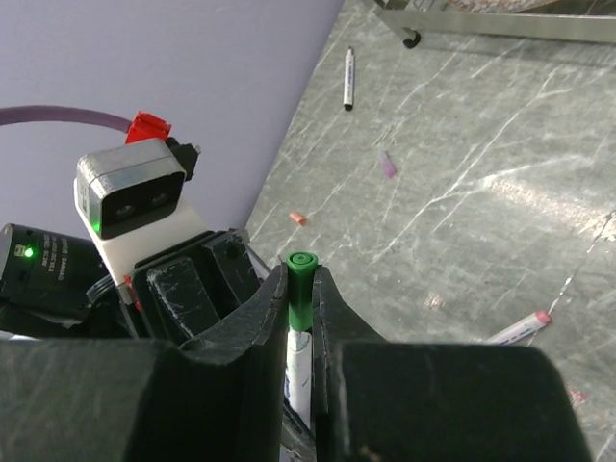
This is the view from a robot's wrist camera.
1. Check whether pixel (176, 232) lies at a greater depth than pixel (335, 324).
yes
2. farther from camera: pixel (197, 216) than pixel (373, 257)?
no
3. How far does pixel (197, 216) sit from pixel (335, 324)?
Approximately 154 millimetres.
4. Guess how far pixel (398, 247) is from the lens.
459 millimetres or so.
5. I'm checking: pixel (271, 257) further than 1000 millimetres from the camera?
no
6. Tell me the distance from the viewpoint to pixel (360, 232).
The depth is 510 millimetres.
